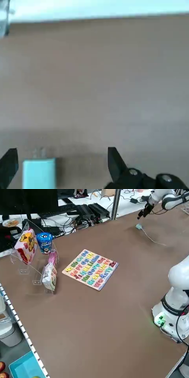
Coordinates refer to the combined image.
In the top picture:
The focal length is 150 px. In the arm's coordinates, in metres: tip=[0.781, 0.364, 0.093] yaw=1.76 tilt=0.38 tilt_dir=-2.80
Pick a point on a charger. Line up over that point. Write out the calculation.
Charger: at (39, 173)
Spot straight below the gripper: (70, 144)
Gap right in the image ≈ -0.040 m
Gap up in the image ≈ -0.036 m
Image right, in the arm's axes = (cos(yaw), sin(yaw)) = (cos(1.76), sin(1.76)) = (-0.188, 0.982)
Image up, in the arm's axes = (-sin(yaw), cos(yaw)) = (-0.982, -0.188)
Move = gap right × image right + gap up × image up = -0.040 × (-0.188, 0.982) + (-0.036) × (-0.982, -0.188) = (0.043, -0.033) m
Goal = tip + move = (0.781, 0.364) + (0.043, -0.033) = (0.824, 0.331) m
Length of the move = √(0.043² + (-0.033)²) = 0.054 m
Lined up before moving (within 0.02 m)? 0.054 ≥ 0.02, so no
